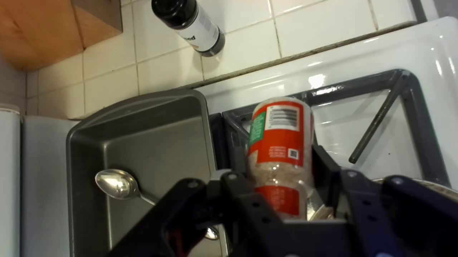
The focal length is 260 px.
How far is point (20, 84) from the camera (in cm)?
49.9
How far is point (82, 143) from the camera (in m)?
0.372
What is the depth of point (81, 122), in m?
0.354
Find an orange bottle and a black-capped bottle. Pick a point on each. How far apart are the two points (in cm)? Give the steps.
Orange bottle: at (278, 139), depth ~ 15.3 cm
Black-capped bottle: at (202, 32), depth ~ 31.8 cm
Gap in the image plane ~ 13.9 cm
Depth gap = 31.8 - 15.3 = 16.5 cm
Distance = sqrt(gap in the image plane**2 + depth gap**2) = sqrt(13.9**2 + 16.5**2) = 21.6 cm
